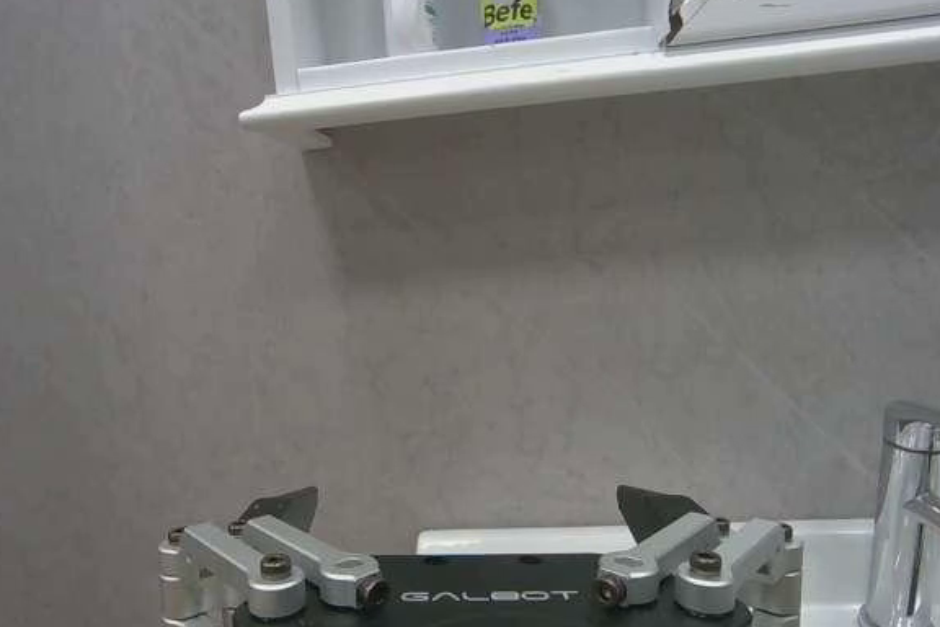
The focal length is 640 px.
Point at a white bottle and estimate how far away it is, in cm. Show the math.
Position in the image: (412, 20)
Edges: (383, 3), (434, 1)
Span in pixels = √((434 - 383)² + (3 - 1)²) = 51 px
Physical span ≈ 3.8 cm
Distance = focal length × physical span / span in pixels = 640 × 3.8 / 51 = 47.7 cm
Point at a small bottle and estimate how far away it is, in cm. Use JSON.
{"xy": [509, 12], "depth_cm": 46.6}
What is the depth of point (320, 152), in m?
0.572
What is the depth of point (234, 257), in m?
0.600
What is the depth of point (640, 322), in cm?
56.0
